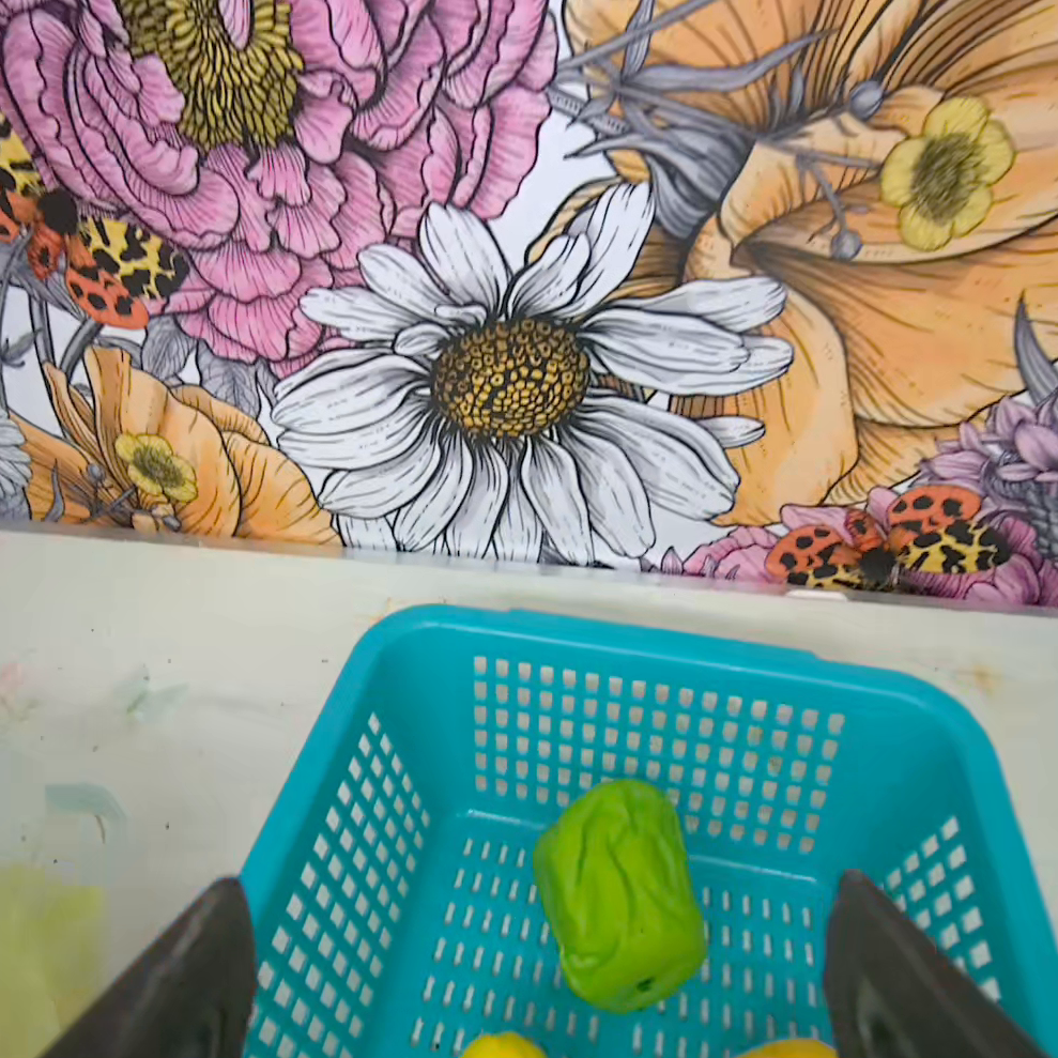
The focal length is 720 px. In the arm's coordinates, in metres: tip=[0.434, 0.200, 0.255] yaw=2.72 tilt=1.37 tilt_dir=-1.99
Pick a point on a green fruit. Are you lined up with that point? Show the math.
Green fruit: pixel (621, 898)
Where the gripper would land if it went straight down: below the image
Error right in the image ≈ 0.031 m
Error up in the image ≈ 0.088 m
Image right, in the arm's axes = (cos(yaw), sin(yaw)) = (cos(2.72), sin(2.72)) = (-0.912, 0.409)
Image up, in the arm's axes = (-sin(yaw), cos(yaw)) = (-0.409, -0.912)
Move = error right · image right + error up · image up = 0.031 · (-0.912, 0.409) + 0.088 · (-0.409, -0.912) = (-0.064, -0.068) m
Goal = tip + move = (0.434, 0.200) + (-0.064, -0.068) = (0.370, 0.132) m
Distance to move = √((-0.064)² + (-0.068)²) = 0.093 m
Lined up (within 0.02 m)? 0.093 ≥ 0.02, so no
